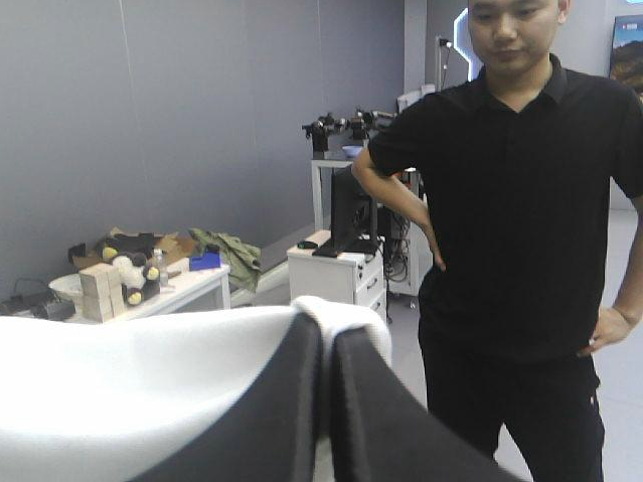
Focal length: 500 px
- sensor-to-pixel (549, 339) distance: 104.9 cm
- estimated depth of pixel (362, 375): 9.0 cm
- pixel (196, 169) vs pixel (623, 306) nearer: pixel (623, 306)
- viewer distance to pixel (17, 172): 214.7 cm
- pixel (591, 195) camera range: 94.3 cm
- camera depth of pixel (120, 128): 254.0 cm
